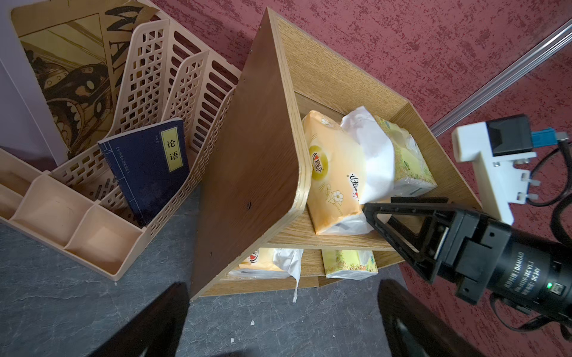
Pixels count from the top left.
Prompt: Give the distance from the end effector fingertips to the pale yellow-green tissue box seen at (x=346, y=264).
1: 14.1 centimetres
2: 28.0 centimetres
3: 3.6 centimetres
4: 7.1 centimetres
Response: 2

Prompt: Tell me how far the end effector's fingertips are from the dark blue book seen at (x=145, y=154).
1: 25.8 centimetres
2: 37.3 centimetres
Response: 2

Prompt: So is the lattice file holder seen at (x=66, y=206) left of the fingers, or right of them?
1: left
2: right
Response: 1

Prompt: Do you know how far the fingertips are from the yellow label seen at (x=169, y=136)?
1: 38.0 centimetres
2: 20.3 centimetres
3: 10.8 centimetres
Response: 1

Prompt: Work out how far the lattice file holder seen at (x=66, y=206) is from the camera's viewpoint.
1: 34.4 centimetres
2: 7.9 centimetres
3: 16.5 centimetres
Response: 1

